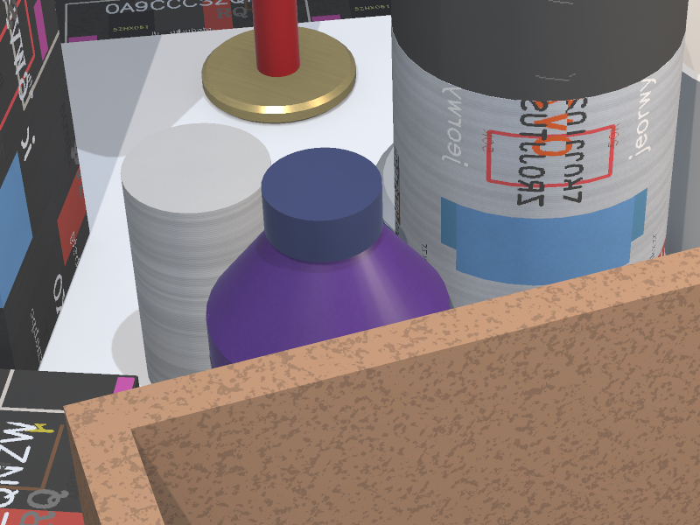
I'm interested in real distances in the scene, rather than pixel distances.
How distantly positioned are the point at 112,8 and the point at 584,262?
6.583ft

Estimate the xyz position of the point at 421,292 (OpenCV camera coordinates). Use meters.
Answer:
(0.018, 0.008, 0.479)

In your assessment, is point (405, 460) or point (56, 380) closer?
point (405, 460)

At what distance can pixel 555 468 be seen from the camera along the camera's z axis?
474 millimetres

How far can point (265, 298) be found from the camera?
47.0 centimetres

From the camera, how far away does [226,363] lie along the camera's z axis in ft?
1.57

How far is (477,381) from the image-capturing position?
17.52 inches

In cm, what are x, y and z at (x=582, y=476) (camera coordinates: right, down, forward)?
(5.9, 5.5, 47.9)

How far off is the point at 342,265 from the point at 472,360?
0.04 meters

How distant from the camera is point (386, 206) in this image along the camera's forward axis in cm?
61.8

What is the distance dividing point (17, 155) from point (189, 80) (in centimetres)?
17.3

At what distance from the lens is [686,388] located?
18.56 inches

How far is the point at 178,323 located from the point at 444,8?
0.16 metres

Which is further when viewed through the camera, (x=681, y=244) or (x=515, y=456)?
(x=681, y=244)

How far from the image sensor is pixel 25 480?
52.2 cm

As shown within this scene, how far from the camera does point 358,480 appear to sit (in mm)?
452

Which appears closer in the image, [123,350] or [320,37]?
[123,350]

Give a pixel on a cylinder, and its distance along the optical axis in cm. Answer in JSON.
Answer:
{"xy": [188, 232], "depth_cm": 54.7}
